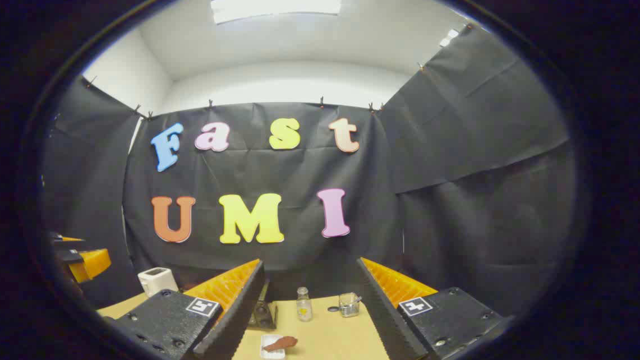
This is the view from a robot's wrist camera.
Question: How far is the oven at pixel x=262, y=314 from me, looking through this camera? Answer in cm.
Answer: Approximately 41.0 centimetres

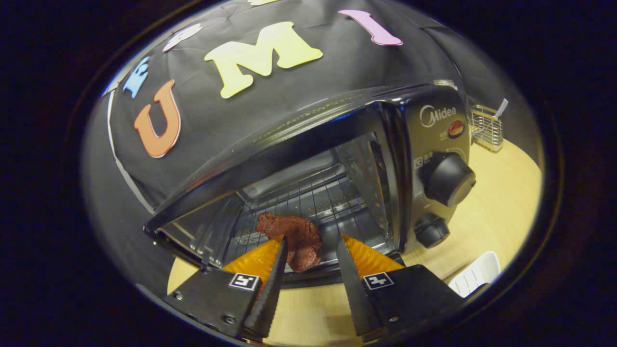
Question: How far is the spot at pixel x=356, y=70 from me, looking through this camera? Answer in cm.
Answer: Approximately 33.5 centimetres

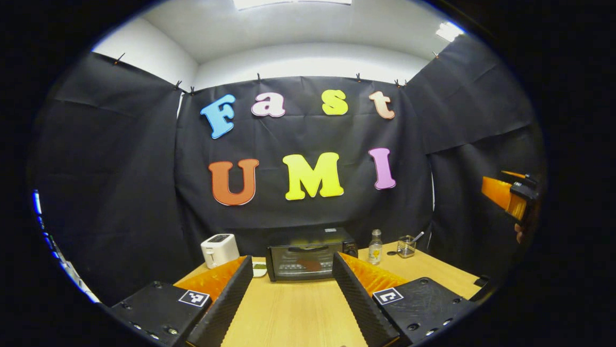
Question: How far is the spot at pixel x=343, y=179 from me, looking through this camera? Answer in cm.
Answer: Approximately 96.7 centimetres

